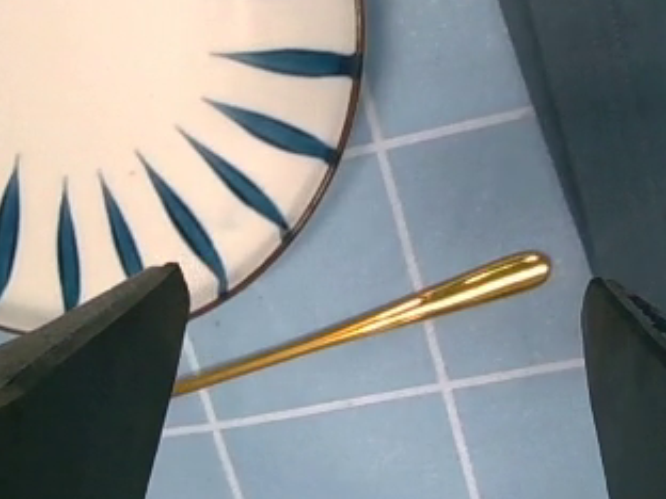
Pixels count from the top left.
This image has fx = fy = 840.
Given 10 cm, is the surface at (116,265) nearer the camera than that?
No

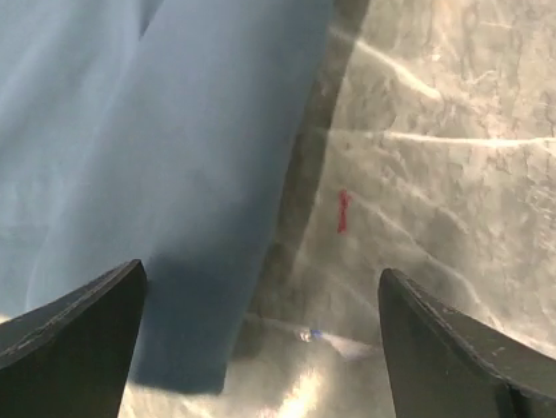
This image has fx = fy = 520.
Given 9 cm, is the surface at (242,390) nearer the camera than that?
No

